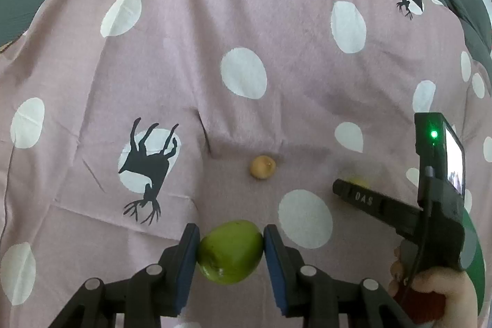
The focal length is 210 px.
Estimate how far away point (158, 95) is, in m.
0.210
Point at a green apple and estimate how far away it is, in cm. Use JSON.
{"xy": [230, 252], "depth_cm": 10.2}
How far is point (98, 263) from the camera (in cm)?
14.0
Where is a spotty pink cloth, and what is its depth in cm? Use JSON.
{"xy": [299, 57], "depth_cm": 23.8}
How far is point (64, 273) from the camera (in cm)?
12.4
